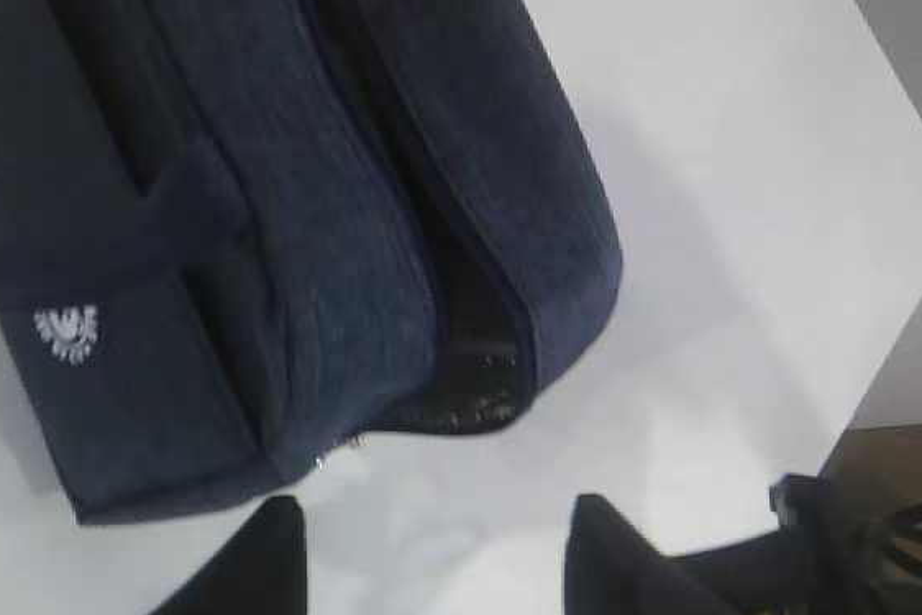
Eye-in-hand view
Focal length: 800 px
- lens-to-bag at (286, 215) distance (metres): 0.18
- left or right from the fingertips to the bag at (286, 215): left
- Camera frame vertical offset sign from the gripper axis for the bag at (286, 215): up
